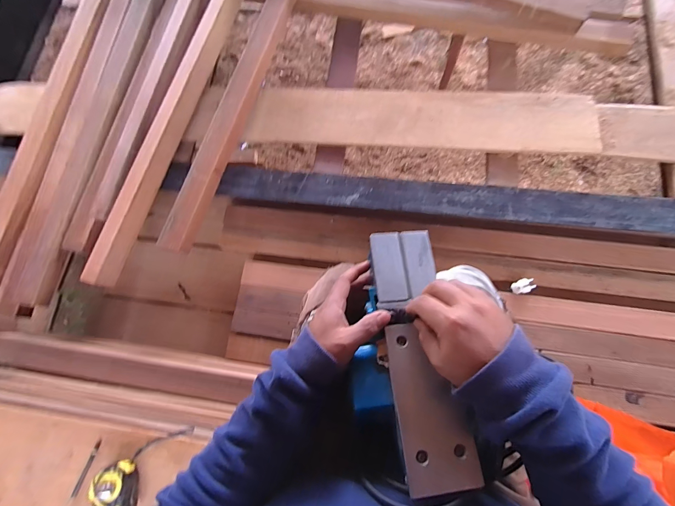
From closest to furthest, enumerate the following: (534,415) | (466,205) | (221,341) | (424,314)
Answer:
(534,415) → (424,314) → (466,205) → (221,341)

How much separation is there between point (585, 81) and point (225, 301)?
2454mm

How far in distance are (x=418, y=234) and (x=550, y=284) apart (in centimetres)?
66.0

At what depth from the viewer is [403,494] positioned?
0.323 meters

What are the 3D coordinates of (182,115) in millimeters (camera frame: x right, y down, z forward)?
(-461, -410, 1025)

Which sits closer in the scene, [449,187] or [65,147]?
[449,187]

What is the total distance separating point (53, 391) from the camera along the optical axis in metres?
0.817

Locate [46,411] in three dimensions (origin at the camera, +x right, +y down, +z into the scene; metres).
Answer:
(-0.617, 0.338, 0.724)

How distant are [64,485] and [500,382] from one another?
33.27 inches

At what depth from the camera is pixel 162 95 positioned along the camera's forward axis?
1027 mm

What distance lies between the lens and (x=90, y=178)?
1.002m

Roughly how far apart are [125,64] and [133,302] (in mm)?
756

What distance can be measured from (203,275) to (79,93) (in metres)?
0.728

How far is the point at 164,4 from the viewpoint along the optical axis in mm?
1142

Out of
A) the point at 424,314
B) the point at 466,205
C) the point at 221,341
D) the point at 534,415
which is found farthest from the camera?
the point at 221,341

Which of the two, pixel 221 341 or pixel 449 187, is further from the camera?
pixel 221 341

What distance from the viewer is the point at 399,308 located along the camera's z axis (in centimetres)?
38.0

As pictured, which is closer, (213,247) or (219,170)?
(219,170)

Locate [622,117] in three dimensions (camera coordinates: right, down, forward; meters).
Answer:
(0.828, -0.393, 0.924)

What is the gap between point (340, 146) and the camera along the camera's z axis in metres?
1.005

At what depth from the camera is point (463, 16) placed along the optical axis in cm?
107.5

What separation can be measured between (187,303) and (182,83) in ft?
2.194

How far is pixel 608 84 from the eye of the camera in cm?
196.7
